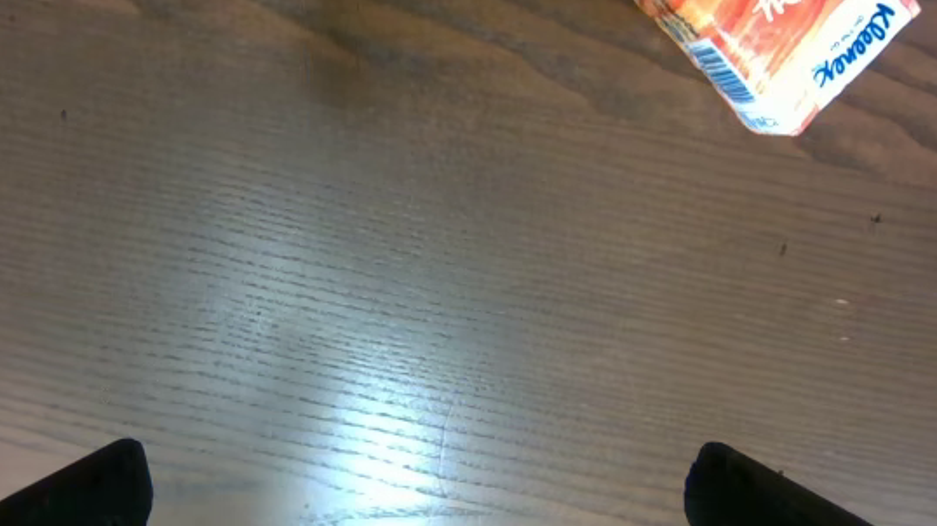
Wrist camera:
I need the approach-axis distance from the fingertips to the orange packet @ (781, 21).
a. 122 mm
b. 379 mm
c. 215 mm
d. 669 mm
a. 122 mm
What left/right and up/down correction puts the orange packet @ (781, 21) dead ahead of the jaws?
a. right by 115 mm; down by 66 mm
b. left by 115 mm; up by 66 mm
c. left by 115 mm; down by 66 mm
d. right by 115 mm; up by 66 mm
d. right by 115 mm; up by 66 mm
